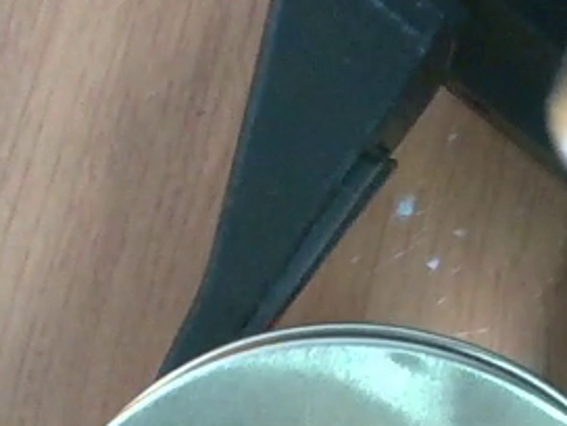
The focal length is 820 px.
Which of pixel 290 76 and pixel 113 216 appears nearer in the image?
pixel 290 76

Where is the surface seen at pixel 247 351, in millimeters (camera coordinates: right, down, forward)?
(-4, 16, 91)

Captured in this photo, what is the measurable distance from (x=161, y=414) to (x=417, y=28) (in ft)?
0.167

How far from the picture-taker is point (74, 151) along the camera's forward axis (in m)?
0.168

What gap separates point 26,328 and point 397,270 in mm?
73

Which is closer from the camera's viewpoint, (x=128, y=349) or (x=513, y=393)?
(x=513, y=393)

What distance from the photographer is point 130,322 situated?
160 millimetres

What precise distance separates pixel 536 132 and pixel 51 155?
9.4 cm

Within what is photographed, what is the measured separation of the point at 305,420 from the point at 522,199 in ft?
0.291

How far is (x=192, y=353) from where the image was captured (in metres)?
0.117

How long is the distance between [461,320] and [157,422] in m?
0.082

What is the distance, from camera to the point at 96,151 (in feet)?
0.551

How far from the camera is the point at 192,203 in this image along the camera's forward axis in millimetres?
164

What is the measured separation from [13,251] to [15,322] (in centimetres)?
1.4

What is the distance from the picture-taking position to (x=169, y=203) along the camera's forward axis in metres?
0.165

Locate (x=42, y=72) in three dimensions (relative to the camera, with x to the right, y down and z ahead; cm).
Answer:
(-4.8, -2.8, 17.2)

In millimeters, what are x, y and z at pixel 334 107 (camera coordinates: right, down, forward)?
(6, -12, 97)

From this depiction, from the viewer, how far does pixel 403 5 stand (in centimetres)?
9.1

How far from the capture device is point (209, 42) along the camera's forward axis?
0.561 feet

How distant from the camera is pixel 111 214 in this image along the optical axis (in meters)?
0.165
